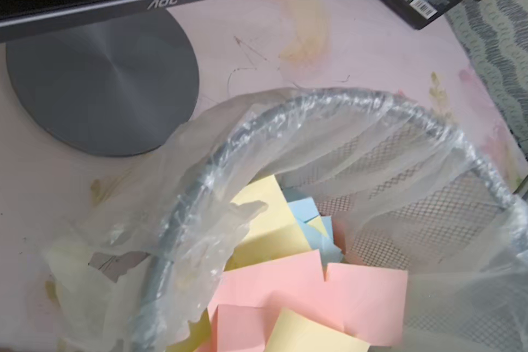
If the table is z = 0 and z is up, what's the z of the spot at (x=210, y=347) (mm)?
172 millimeters
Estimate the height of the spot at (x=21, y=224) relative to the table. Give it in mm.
0 millimeters
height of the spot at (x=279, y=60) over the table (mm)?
0 millimeters
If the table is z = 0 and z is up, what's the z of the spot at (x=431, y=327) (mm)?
189 millimeters
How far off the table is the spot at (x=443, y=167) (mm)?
249 millimeters
